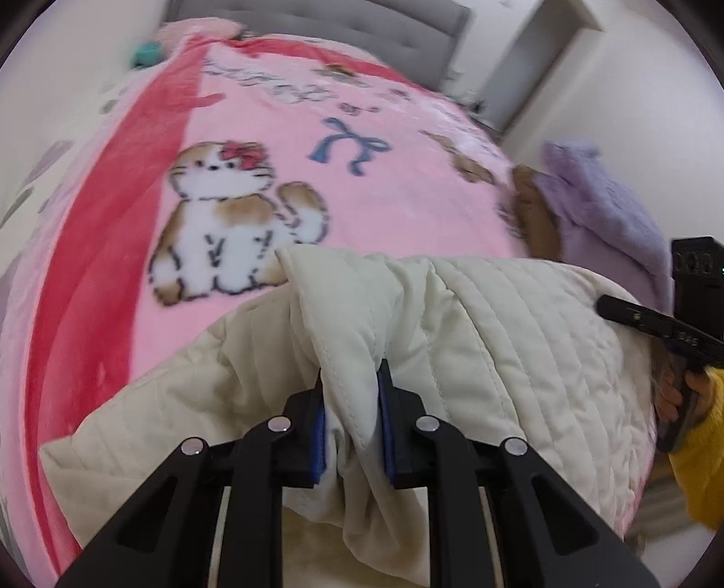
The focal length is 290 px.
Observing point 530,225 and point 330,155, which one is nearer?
point 330,155

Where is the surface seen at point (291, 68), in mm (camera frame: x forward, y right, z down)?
(650, -210, -695)

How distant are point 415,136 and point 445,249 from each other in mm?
378

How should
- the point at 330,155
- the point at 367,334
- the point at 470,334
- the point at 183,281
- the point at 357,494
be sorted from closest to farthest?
1. the point at 357,494
2. the point at 367,334
3. the point at 470,334
4. the point at 183,281
5. the point at 330,155

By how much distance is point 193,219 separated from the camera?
0.235 m

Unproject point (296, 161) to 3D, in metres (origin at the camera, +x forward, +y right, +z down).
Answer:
(0.346, -0.087, -0.179)

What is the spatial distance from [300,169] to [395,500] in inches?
14.19

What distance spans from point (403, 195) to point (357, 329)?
33.7 centimetres

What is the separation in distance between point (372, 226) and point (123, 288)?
0.880 ft

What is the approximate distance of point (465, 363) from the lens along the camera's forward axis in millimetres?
137

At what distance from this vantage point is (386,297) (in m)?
0.139

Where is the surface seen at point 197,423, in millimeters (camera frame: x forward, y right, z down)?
(124, -89, 70)

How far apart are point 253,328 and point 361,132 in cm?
46.4

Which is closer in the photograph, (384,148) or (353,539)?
(353,539)

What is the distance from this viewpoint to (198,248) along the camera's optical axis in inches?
8.80

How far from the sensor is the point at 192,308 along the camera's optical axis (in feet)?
0.641

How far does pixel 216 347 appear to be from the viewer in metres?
0.159

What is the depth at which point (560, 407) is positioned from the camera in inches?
5.20

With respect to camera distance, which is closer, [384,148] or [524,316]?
[524,316]

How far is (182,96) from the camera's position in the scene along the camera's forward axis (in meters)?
0.367

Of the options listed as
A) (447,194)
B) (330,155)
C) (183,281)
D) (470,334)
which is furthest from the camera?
(447,194)

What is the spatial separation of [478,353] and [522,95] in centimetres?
323.2

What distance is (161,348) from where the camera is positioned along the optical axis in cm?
16.8
